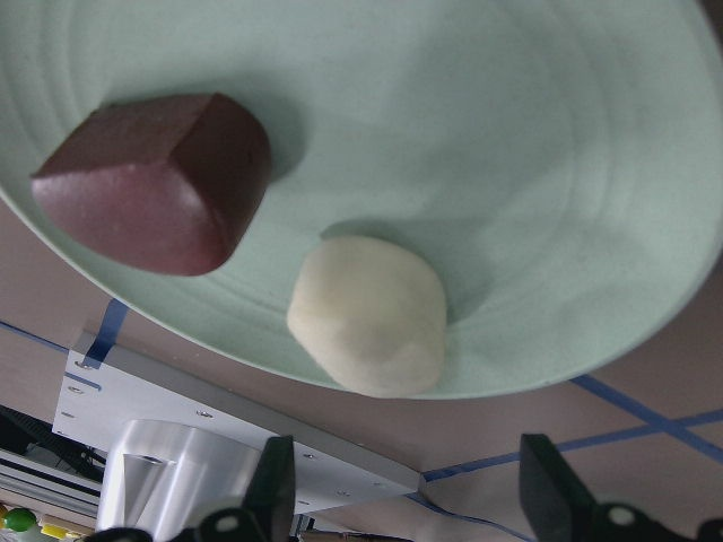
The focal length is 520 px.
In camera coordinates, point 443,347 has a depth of 6.8 in.
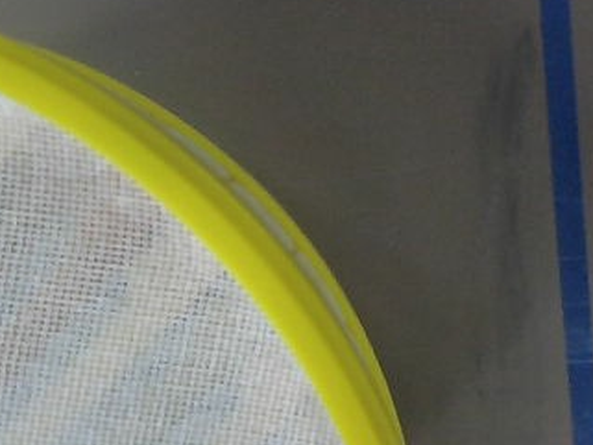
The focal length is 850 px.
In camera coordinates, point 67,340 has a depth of 6.6 in.
